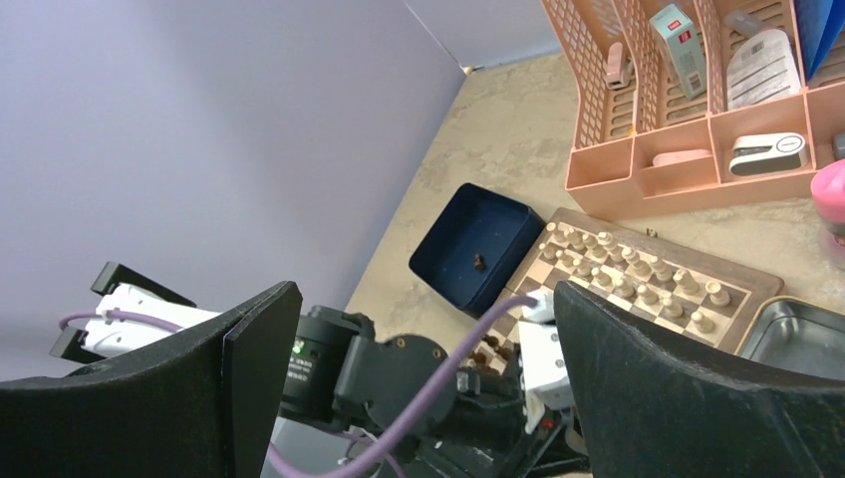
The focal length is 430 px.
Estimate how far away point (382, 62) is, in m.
0.95
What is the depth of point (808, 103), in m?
0.41
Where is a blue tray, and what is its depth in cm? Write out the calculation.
Position in the image: (488, 226)
Endpoints: (442, 295), (507, 198)
Span in the image = sqrt((507 - 442)**2 + (295 - 198)**2) = 117 px
Real span ~ 19.7 cm
Distance from the camera = focal length * real span / span in the image = 430 * 19.7 / 117 = 72.4 cm
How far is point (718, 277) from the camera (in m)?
0.45
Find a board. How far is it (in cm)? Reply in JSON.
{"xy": [752, 286], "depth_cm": 42.1}
